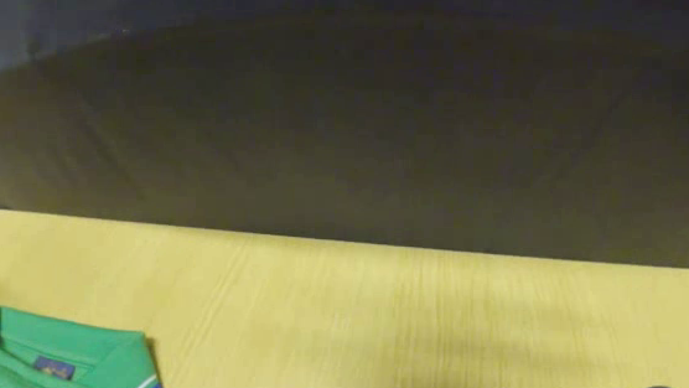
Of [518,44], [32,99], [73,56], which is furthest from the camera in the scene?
[32,99]

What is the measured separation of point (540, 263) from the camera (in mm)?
239

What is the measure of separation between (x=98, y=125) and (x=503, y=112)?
245 millimetres

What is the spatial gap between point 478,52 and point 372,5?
51 mm

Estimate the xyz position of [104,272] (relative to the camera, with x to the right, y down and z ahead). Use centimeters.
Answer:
(-16.4, 5.4, 24.1)

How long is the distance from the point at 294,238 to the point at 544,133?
170 mm

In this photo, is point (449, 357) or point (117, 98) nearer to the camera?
point (449, 357)

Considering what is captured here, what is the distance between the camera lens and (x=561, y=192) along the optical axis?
0.699ft

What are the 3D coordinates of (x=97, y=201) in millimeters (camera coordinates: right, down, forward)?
(-200, -3, 290)

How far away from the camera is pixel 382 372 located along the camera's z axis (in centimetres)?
17.5

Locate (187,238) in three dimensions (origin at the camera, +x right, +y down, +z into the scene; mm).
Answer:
(-108, 32, 267)

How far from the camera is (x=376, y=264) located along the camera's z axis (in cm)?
24.1

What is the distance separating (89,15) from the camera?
17.8 cm

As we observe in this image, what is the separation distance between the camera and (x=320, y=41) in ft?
0.59

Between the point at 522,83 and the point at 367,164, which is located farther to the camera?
the point at 367,164

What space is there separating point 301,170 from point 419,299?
10.8cm

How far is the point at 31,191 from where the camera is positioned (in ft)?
0.98

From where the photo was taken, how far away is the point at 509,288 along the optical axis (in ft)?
0.72

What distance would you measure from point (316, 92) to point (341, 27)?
4.2 centimetres

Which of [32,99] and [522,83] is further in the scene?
[32,99]

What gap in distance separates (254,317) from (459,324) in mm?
110

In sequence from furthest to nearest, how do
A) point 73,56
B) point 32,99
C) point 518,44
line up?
1. point 32,99
2. point 73,56
3. point 518,44

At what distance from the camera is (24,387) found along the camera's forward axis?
15.7 cm
